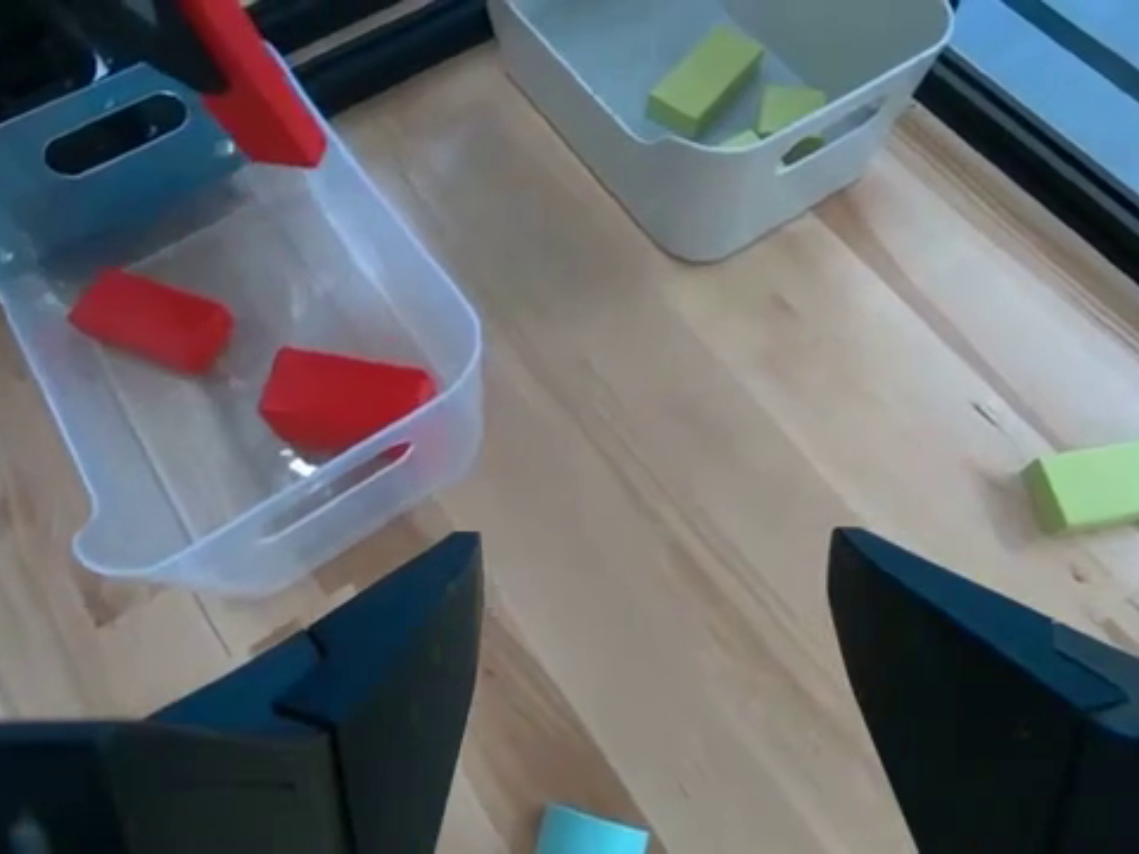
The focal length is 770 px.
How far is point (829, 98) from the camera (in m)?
0.386
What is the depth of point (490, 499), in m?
0.313
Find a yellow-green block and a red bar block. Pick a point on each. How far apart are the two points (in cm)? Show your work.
Yellow-green block: pixel (1116, 485), depth ~ 29.9 cm
Red bar block: pixel (145, 319), depth ~ 32.7 cm
Difference in the image plane ~ 40.2 cm
Depth difference = 32.7 - 29.9 = 2.8 cm
Total distance = sqrt(difference in the image plane**2 + depth difference**2) = sqrt(40.2**2 + 2.8**2) = 40.3 cm
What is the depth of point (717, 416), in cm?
33.0
